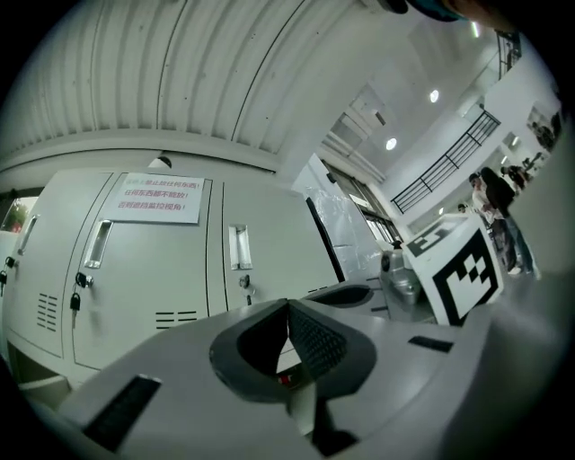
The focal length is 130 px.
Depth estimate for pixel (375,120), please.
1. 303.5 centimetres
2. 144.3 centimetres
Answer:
1
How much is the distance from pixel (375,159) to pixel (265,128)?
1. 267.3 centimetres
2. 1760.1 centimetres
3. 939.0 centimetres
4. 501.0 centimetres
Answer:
4
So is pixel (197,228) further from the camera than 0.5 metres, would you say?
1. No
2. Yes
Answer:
1
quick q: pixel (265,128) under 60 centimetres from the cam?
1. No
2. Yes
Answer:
1
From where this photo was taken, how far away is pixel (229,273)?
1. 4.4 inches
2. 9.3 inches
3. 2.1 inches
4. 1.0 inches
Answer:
2
